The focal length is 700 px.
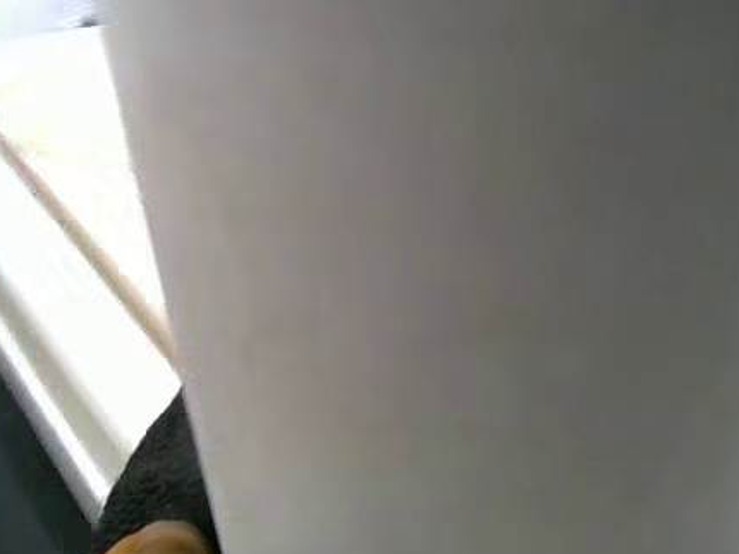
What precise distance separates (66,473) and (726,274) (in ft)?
0.736

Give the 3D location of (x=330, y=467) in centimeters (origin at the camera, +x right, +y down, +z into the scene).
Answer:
(-0.3, 1.6, 5.9)

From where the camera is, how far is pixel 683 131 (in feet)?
0.150

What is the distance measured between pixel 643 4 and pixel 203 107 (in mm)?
31

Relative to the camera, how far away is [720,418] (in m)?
0.054

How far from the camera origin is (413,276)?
5.0cm

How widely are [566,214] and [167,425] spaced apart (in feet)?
0.158

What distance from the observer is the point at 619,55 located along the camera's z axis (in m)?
0.044

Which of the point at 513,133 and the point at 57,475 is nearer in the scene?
the point at 513,133

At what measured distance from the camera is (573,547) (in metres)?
0.059

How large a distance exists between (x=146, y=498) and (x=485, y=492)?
3.2cm

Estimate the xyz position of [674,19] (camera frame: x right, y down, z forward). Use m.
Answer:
(0.019, -0.016, 0.044)

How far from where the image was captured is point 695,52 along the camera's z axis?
44 millimetres

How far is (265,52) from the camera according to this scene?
0.048 m

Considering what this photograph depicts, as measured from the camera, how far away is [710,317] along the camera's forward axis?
50 mm

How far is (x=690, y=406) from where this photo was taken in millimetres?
53

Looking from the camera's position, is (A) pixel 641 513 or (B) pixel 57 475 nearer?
(A) pixel 641 513

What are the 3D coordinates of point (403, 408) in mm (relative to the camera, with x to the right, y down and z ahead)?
(3, 10, 54)
